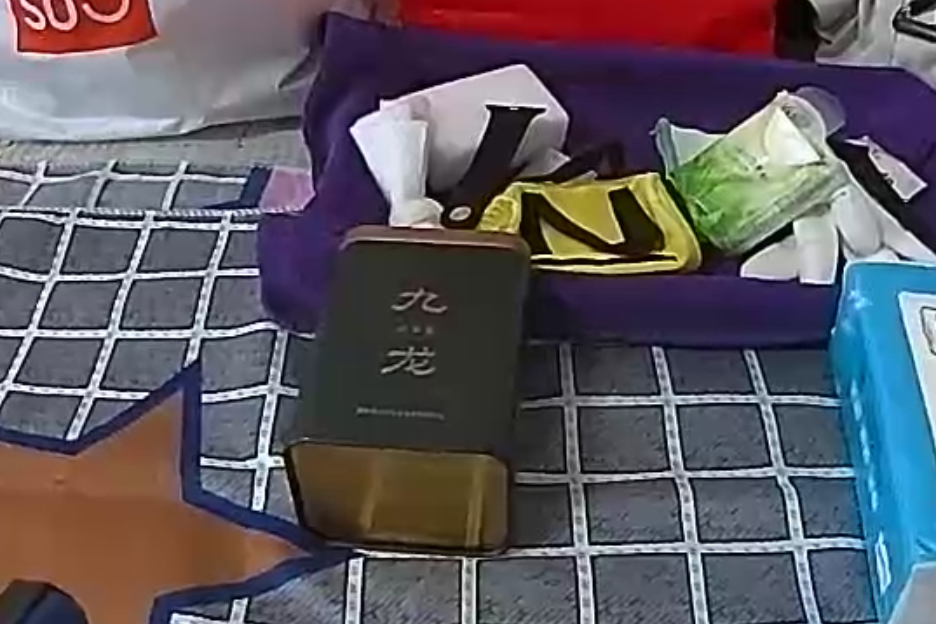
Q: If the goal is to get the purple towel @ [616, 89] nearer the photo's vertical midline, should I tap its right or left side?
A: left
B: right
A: B
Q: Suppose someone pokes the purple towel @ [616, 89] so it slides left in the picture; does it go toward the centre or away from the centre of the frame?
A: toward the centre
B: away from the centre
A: A
